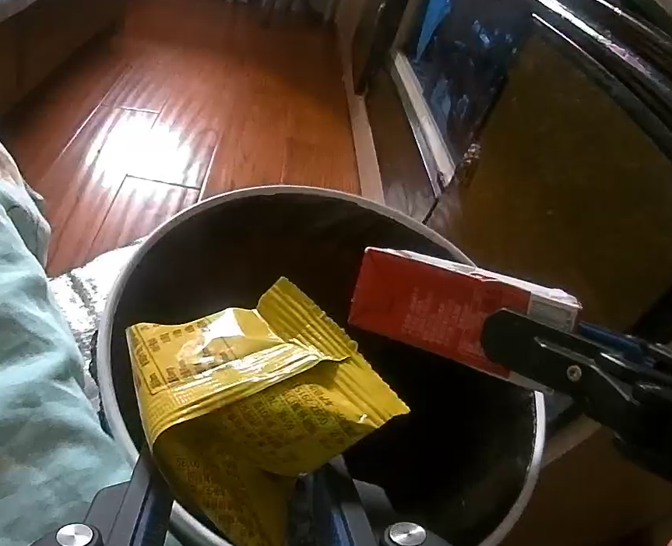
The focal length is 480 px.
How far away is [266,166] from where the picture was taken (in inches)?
42.85

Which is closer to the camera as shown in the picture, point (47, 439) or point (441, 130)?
point (47, 439)

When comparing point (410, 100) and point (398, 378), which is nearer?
point (398, 378)

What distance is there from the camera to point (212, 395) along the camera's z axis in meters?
0.089

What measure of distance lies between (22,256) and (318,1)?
7.516ft

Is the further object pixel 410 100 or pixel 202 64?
pixel 202 64

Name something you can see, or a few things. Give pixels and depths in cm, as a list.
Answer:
- carton (452, 312): 16.6 cm
- dark cabinet (584, 118): 36.1 cm
- round dark trash bin (529, 476): 17.8 cm
- crumpled yellow snack wrapper (257, 390): 9.1 cm

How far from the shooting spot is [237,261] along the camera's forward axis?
0.250 m

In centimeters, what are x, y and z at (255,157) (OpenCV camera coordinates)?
(-18.3, -27.3, 110.2)

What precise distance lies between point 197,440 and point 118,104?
1.232 metres

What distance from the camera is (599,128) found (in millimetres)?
340

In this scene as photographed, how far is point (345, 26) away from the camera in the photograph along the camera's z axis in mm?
1810

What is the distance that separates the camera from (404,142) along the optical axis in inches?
32.91

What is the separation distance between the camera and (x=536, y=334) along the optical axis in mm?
145

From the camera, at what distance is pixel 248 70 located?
1439 millimetres

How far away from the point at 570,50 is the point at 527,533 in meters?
0.458

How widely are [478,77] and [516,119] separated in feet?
0.639

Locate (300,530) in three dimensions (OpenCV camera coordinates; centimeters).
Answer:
(-0.6, 5.5, 9.3)
